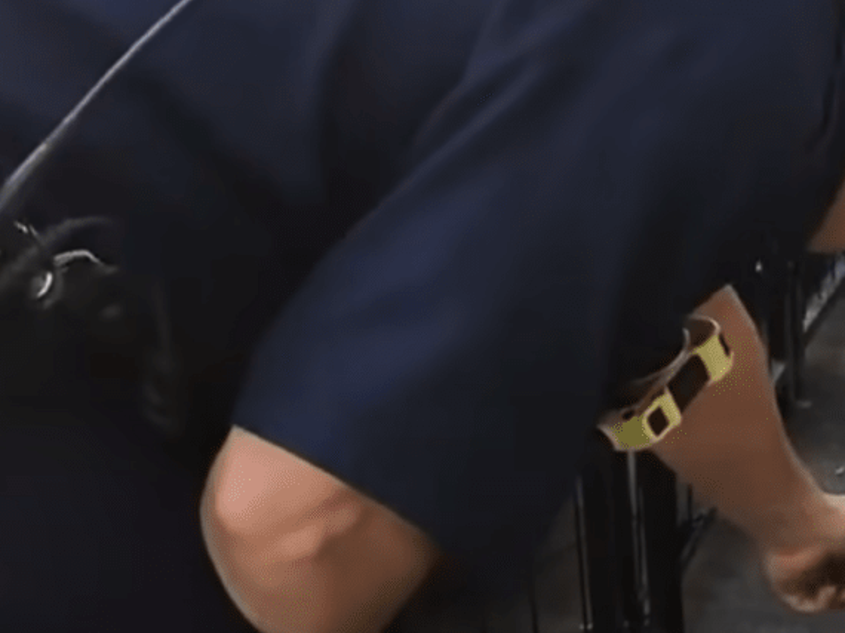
Let me know the depth of the radio antenna at <123, 60>. Measure in metres.
1.65
Please determine how far apart the radio antenna at <123, 60> and the wristwatch at <672, 389> are. Measure in metres.
0.47
Depth of the wristwatch at <672, 389> from the viewer, in metres?
2.00
